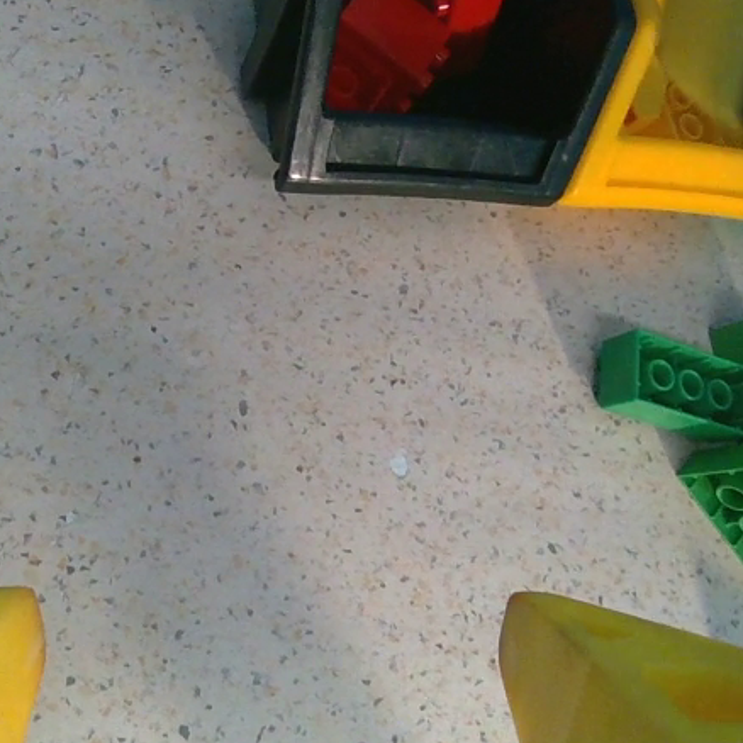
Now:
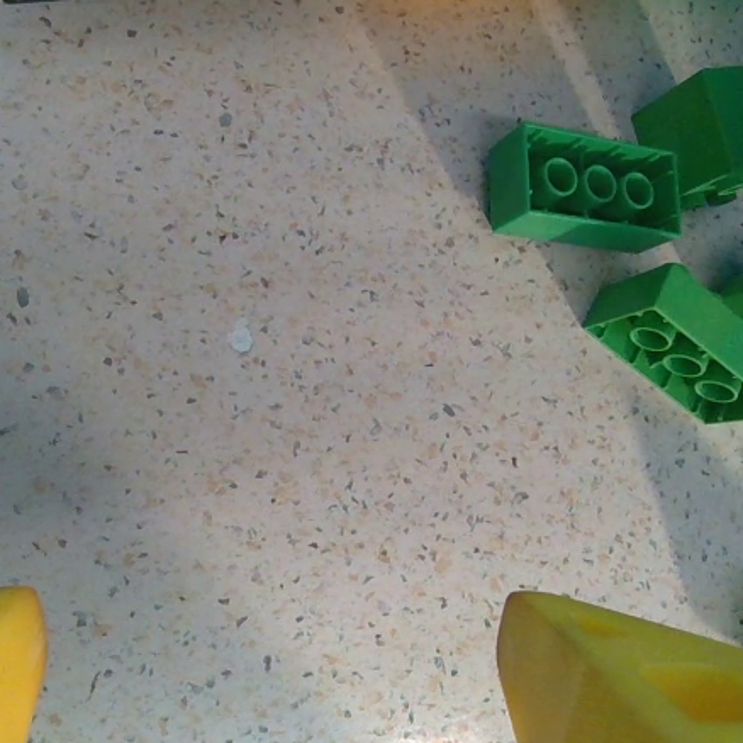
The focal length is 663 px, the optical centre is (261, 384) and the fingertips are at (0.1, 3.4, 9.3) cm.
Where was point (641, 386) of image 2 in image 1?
[706, 551]
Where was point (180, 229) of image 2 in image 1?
[363, 371]
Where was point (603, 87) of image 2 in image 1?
[687, 299]
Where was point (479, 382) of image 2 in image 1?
[577, 528]
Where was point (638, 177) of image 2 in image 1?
[721, 383]
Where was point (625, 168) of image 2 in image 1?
[711, 375]
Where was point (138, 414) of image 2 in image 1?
[317, 515]
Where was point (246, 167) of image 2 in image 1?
[416, 328]
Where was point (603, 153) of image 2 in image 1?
[694, 360]
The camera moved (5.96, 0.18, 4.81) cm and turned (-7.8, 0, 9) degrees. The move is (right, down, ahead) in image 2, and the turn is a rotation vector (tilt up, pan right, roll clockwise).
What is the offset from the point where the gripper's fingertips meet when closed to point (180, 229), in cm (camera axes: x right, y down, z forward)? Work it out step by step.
Match in image 1: (363, 371)
Lens distortion: small
Without the rotation = (363, 371) rotated by (7.8, 0, -9) degrees = (354, 264)
Shift in x = 354 − 180 = 174 px
Pixels from centre = 354 − 261 = 93 px
Depth = (focal length × move right − pixels from centre × move ahead) / shift = (663 × 5.96 − 93 × 4.81) / 174 = (3951.48 − 447.33) / 174 = 3504.15 / 174 = 20.1 cm
Right of the camera = (x − centre x) × depth / focal length = (180 − 261) × 20.1 / 663 = -2.5 cm
Down from the camera = (y − centre y) × depth / focal length = (229 − 384) × 20.1 / 663 = -4.7 cm
From the fingertips = (right, down, depth) − fingertips = (-2.5, -4.7, 20.1) − (0.1, 3.4, 9.3) = (-2.6, -8.1, 10.8) cm
Between the fingers? no
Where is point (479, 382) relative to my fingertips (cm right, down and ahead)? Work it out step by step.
Match in image 1: (577, 528)
Lens distortion: small
Without the rotation = (577, 528) rotated by (7.8, 0, -9) degrees = (584, 386)
Shift in x = 584 − 479 = 105 px
Pixels from centre = 584 − 261 = 323 px
Depth = (focal length × move right − pixels from centre × move ahead) / shift = (663 × 5.96 − 323 × 4.81) / 105 = (3951.48 − 1553.63) / 105 = 2397.85 / 105 = 22.8 cm
Right of the camera = (x − centre x) × depth / focal length = (479 − 261) × 22.8 / 663 = 7.5 cm
Down from the camera = (y − centre y) × depth / focal length = (382 − 384) × 22.8 / 663 = -0.1 cm
From the fingertips = (right, down, depth) − fingertips = (7.5, -0.1, 22.8) − (0.1, 3.4, 9.3) = (7.4, -3.5, 13.5) cm
Between the fingers? no
